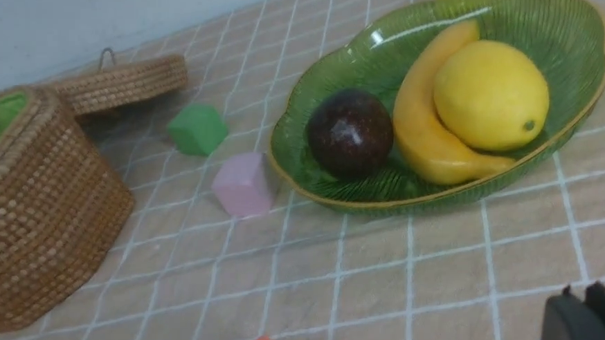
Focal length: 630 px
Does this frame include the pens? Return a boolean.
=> false
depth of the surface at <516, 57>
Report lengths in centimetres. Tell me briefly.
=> From the viewpoint of this photo, the surface at <516, 57> is 40.6cm away.
